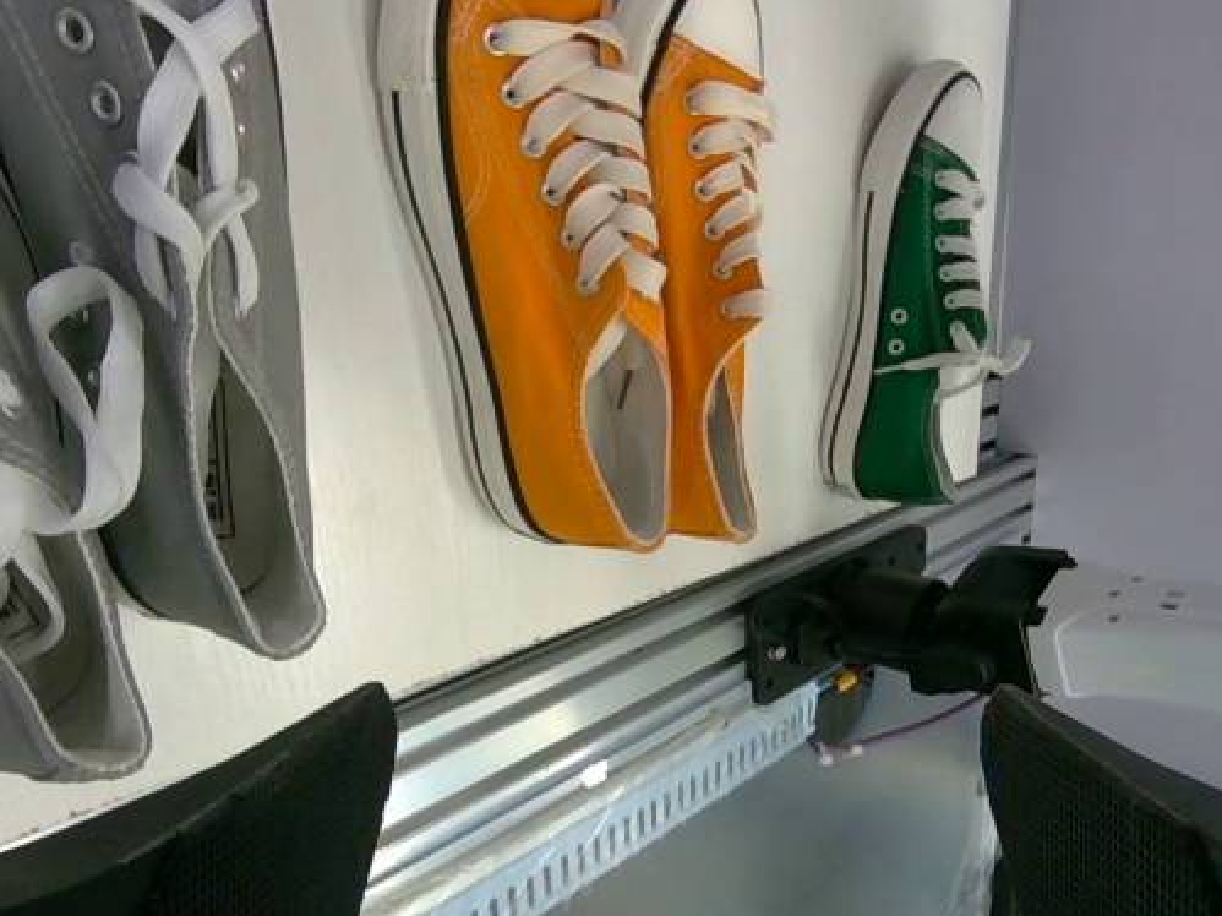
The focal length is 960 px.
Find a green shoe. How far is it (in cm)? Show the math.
Position in the image: (904, 415)
Edge pixels: (908, 501), (972, 75)
Apparent size = √((972 − 908)² + (501 − 75)²) = 431 px
Actual size ≈ 25.2 cm
Distance = focal length × actual size / apparent size = 960 × 25.2 / 431 = 56.1 cm
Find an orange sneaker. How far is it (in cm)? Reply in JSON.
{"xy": [513, 96], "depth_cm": 32.7}
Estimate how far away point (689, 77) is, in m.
0.385
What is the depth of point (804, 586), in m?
0.590
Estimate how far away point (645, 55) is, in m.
0.380
